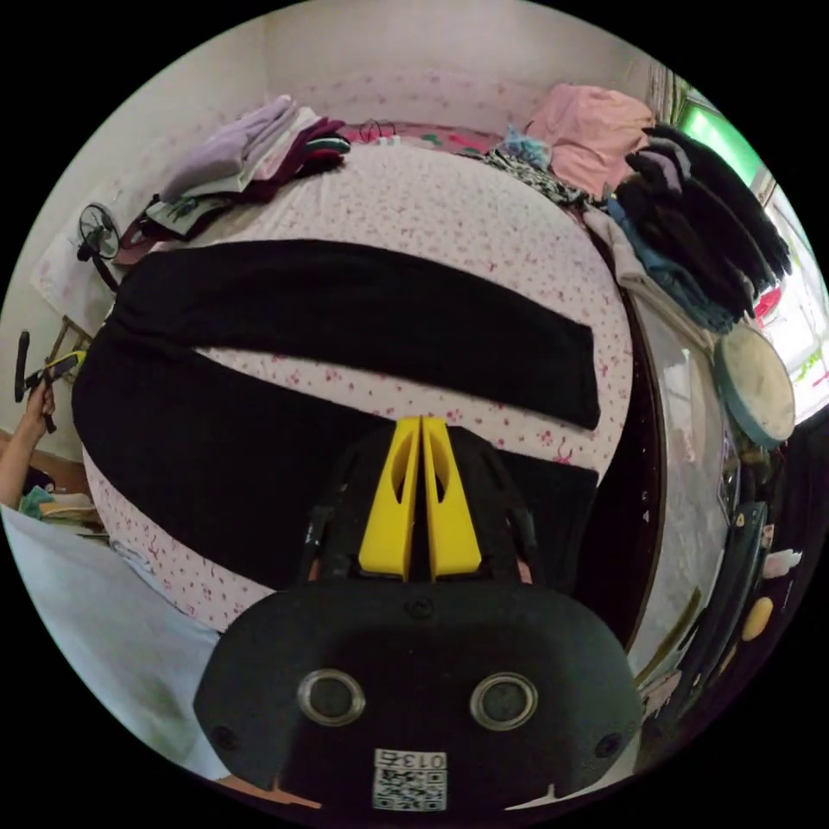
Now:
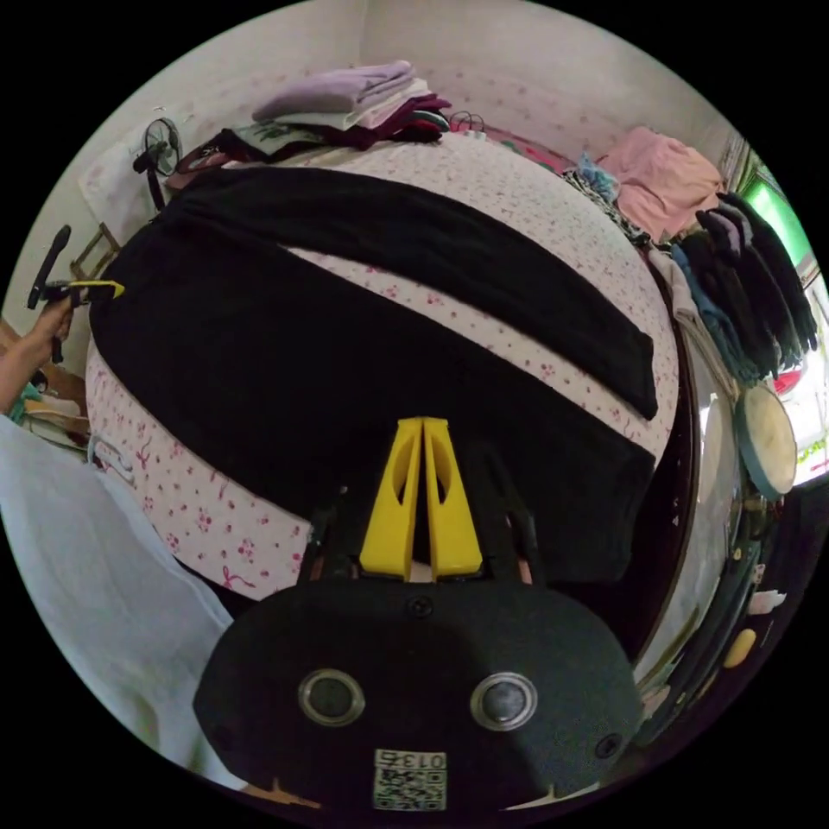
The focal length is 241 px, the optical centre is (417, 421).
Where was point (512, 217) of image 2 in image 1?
[413, 235]
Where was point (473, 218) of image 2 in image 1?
[369, 259]
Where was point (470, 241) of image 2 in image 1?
[364, 290]
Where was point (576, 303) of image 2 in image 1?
[488, 321]
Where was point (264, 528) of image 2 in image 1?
[245, 594]
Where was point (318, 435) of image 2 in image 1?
[260, 524]
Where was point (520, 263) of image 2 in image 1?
[419, 297]
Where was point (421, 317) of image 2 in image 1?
[319, 400]
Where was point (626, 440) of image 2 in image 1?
[559, 466]
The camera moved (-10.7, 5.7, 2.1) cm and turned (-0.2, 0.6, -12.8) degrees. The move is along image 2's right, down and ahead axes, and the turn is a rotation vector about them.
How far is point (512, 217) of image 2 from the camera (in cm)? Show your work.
Match in image 1: (413, 235)
Lens distortion: too large to triangulate
Depth ≈ 33.3 cm
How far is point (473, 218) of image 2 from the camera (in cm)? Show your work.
Match in image 1: (369, 259)
Lens distortion: too large to triangulate
Depth ≈ 29.2 cm
